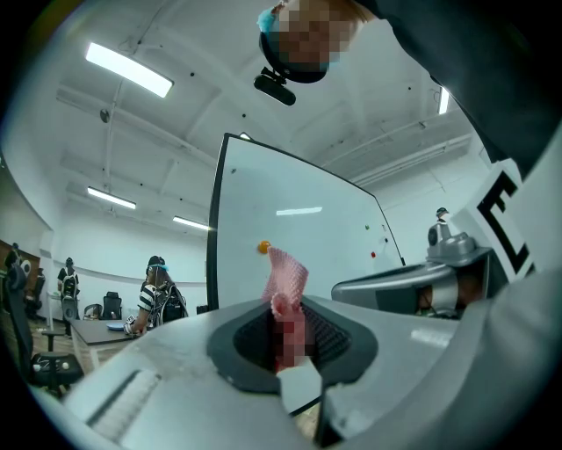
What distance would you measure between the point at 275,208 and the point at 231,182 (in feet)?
0.47

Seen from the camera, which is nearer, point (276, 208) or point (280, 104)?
point (276, 208)

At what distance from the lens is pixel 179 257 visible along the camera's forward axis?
11.410 ft

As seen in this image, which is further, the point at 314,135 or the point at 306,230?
the point at 314,135

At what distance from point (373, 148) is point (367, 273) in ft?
10.89

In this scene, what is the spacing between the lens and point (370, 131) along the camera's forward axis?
2.32 metres

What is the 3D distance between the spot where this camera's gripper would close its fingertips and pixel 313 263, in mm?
267

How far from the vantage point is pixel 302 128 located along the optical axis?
7.323 feet

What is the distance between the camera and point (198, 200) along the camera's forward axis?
3.18 metres

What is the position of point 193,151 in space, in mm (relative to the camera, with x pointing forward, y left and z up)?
(1967, 1679, 1407)

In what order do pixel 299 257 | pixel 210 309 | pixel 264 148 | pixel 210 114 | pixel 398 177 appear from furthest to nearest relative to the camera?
1. pixel 398 177
2. pixel 210 114
3. pixel 264 148
4. pixel 299 257
5. pixel 210 309

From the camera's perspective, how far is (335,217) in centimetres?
52.1

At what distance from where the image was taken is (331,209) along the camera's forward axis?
20.91 inches

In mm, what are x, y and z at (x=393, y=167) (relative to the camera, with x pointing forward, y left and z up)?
(2172, -2290, 1266)

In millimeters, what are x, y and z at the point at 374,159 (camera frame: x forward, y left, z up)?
(2709, -2233, 1696)

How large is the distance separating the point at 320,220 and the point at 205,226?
3745 millimetres

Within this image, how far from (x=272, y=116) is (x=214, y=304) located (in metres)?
2.73

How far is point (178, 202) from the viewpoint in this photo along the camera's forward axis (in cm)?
299.3

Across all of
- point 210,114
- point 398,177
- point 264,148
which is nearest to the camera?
point 264,148

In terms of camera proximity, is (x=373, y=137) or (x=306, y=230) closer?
(x=306, y=230)

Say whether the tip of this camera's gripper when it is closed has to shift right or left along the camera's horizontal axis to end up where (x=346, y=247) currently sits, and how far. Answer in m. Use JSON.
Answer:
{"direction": "right", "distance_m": 0.231}

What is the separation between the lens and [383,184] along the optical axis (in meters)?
2.57

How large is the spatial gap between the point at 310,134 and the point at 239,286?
9.828 feet

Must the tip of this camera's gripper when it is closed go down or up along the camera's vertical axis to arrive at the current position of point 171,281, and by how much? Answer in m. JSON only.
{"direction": "down", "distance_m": 0.430}

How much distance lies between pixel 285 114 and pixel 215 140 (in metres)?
1.38

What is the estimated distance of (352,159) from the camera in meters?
2.77

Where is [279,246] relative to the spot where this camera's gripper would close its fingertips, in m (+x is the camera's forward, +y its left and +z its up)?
(0.222, 0.020, 0.005)
